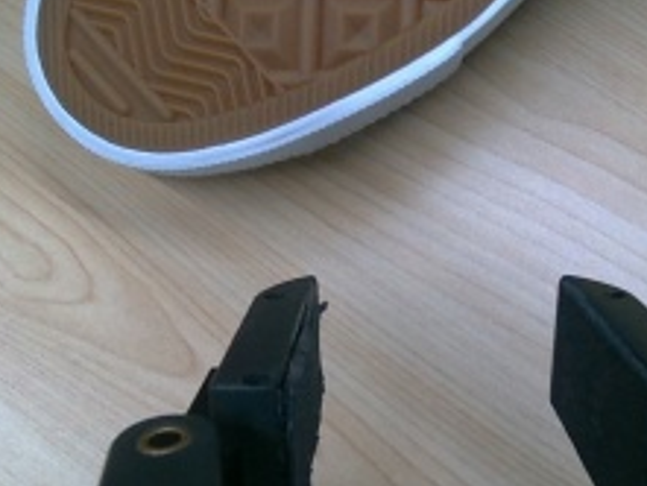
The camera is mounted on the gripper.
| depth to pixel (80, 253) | 18.7 cm |
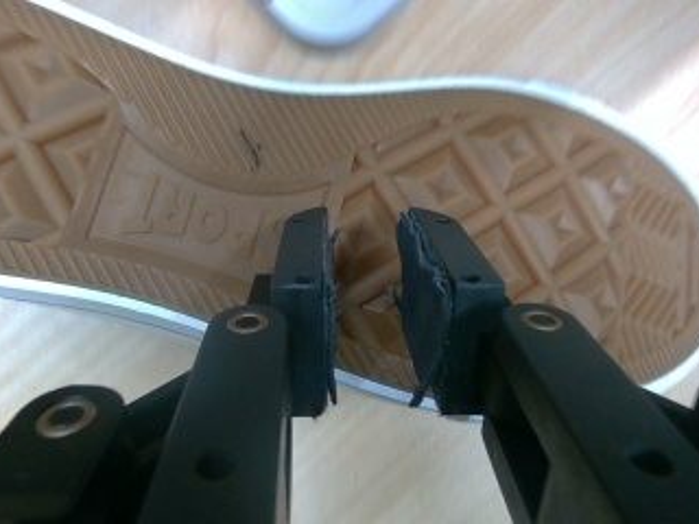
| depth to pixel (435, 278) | 9.1 cm |
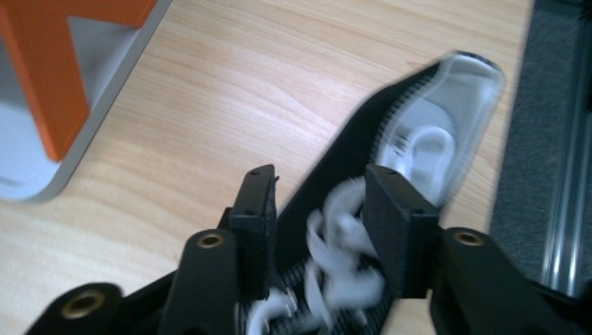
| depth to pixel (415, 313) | 18.2 cm |
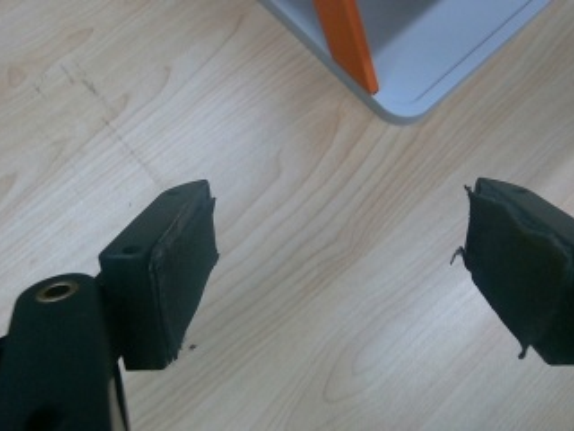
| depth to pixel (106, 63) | 27.1 cm |
